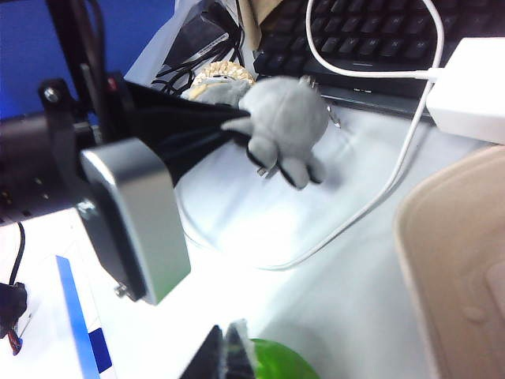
Question: Tell me the sideways distance I'd have to cover to line up with the keyboard @ [379, 32]. In centimeters, please.
Answer: 9 cm to the right.

Question: What is the remaining forward travel for the fingers to reach the keyboard @ [379, 32], in centimeters?
Answer: About 23 cm.

Question: by how far is the keyboard @ [379, 32] above or below the gripper axis in the wrist cam image
In centimeters, please.
Answer: 4 cm up.

